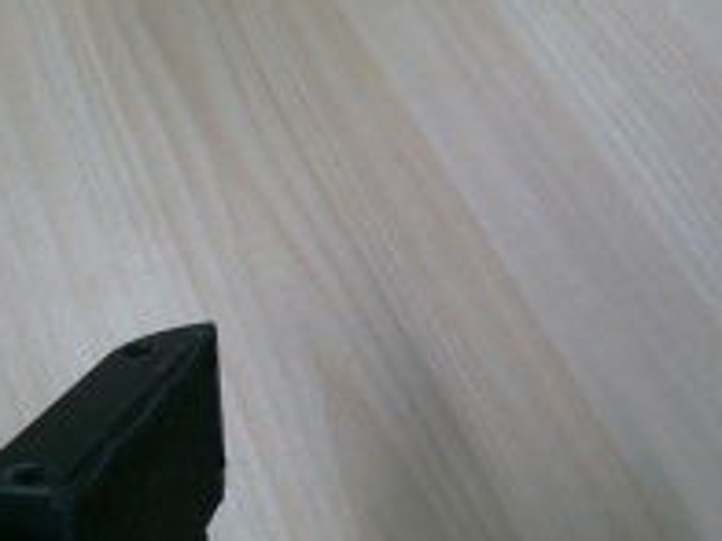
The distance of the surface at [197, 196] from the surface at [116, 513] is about 0.108 m.
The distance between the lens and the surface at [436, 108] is 0.168 m.
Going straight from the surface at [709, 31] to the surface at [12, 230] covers 0.152 m.
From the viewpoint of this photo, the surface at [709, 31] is 0.161 m away.
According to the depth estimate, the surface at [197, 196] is 0.172 m from the camera.
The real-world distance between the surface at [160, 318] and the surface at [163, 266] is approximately 0.011 m.
